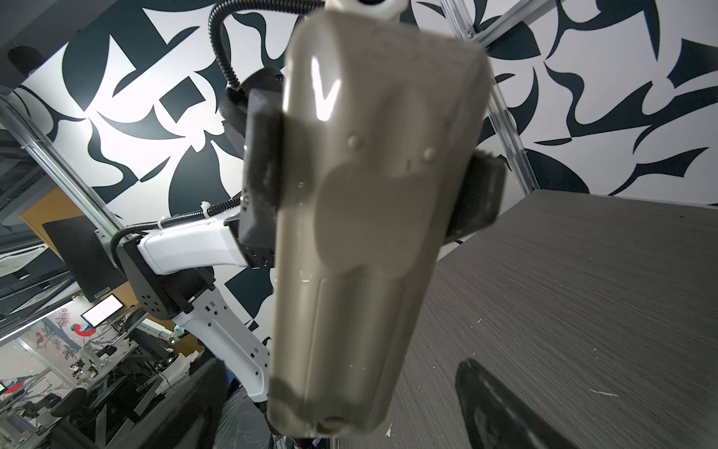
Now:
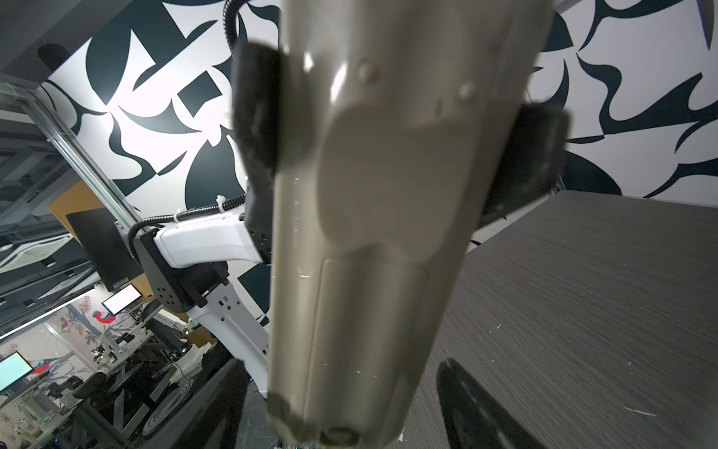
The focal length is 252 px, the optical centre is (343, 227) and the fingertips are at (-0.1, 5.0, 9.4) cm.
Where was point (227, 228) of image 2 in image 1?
[213, 234]
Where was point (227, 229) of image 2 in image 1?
[212, 235]
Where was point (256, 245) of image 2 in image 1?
[241, 249]
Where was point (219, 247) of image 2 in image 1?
[204, 253]
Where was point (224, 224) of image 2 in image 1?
[209, 229]
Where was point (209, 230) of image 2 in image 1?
[195, 236]
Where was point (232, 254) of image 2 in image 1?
[218, 259]
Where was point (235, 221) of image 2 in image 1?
[219, 226]
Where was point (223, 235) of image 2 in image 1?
[208, 241]
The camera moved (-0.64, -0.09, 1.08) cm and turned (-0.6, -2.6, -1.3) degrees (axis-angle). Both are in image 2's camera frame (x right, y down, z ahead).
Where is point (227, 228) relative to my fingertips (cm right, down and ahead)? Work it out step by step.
In image 1: (213, 234)
Lens distortion: small
Corrected for the turn = (213, 234) rotated by (0.6, 2.6, 1.3) degrees = (227, 228)
Parallax in x = 227 − 227 = 0 px, too small to triangulate
Estimated depth ≈ 29.3 cm
Right of the camera = (x − centre x) × depth / focal length = (227 − 343) × 29.3 / 252 = -13.5 cm
Down from the camera = (y − centre y) × depth / focal length = (228 − 227) × 29.3 / 252 = 0.1 cm
Offset = (right, down, depth) − fingertips = (-13.5, 0.1, 29.3) − (-0.1, 5.0, 9.4) = (-13.4, -4.9, 19.9) cm
Between the fingers? no
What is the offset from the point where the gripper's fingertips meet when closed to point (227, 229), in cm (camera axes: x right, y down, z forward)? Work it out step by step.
In image 1: (212, 235)
Lens distortion: small
Corrected for the turn = (212, 235) rotated by (0.6, 2.6, 1.3) degrees = (226, 229)
Parallax in x = 226 − 227 = -1 px, too small to triangulate
Estimated depth ≈ 29.4 cm
Right of the camera = (x − centre x) × depth / focal length = (227 − 343) × 29.4 / 252 = -13.5 cm
Down from the camera = (y − centre y) × depth / focal length = (229 − 227) × 29.4 / 252 = 0.2 cm
Offset = (right, down, depth) − fingertips = (-13.5, 0.2, 29.4) − (-0.1, 5.0, 9.4) = (-13.4, -4.8, 20.0) cm
Between the fingers? no
